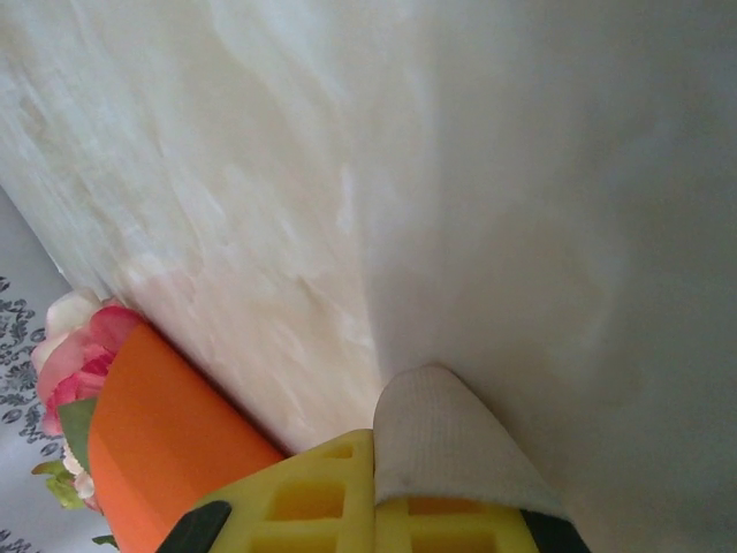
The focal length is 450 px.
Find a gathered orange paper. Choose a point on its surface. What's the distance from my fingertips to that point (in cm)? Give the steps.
Where the fingertips would meet: at (371, 452), depth ~ 9.3 cm
Gathered orange paper: at (169, 442), depth ~ 19.8 cm
Forward = object depth - fingertip depth = 19.8 - 9.3 = 10.5 cm
Right of the fingertips ~ -8.8 cm
Down from the fingertips ~ 3.6 cm
Total distance = sqrt(forward**2 + right**2 + down**2) = sqrt(10.5**2 + (-8.8)**2 + 3.6**2) = 14.2 cm
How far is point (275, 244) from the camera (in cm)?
9.8
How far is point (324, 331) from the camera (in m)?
0.106
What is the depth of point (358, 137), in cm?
6.3
